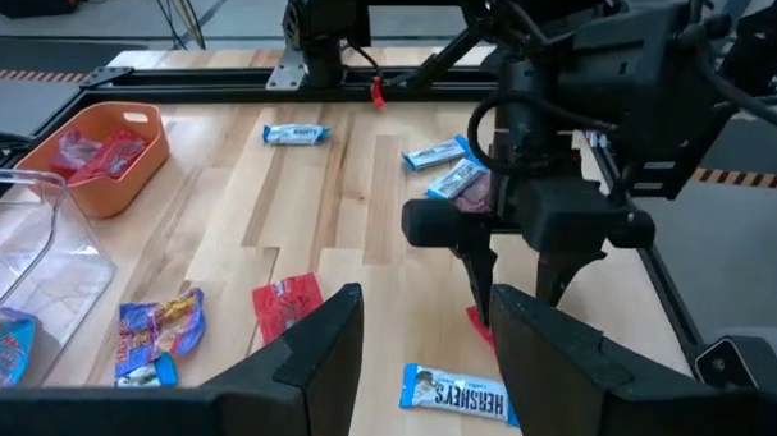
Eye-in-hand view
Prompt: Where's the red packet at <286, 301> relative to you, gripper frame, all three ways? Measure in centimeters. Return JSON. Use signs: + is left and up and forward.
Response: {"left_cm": 11, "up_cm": -14, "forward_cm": 24}

